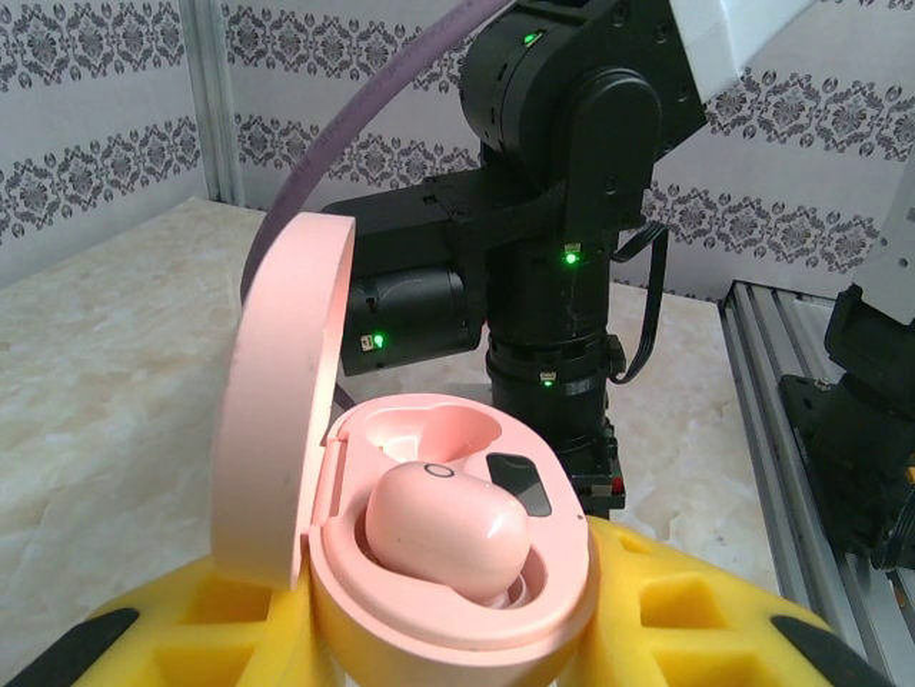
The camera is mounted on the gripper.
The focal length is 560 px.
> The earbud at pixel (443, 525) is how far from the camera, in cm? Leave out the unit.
6.8
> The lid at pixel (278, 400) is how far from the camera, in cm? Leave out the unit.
6.2
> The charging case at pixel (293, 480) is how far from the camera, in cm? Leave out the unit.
6.3
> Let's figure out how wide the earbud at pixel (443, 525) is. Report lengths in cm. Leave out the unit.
1.4
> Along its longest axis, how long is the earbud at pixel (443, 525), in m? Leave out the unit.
0.021
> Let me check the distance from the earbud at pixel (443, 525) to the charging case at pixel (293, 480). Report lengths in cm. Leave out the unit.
1.9
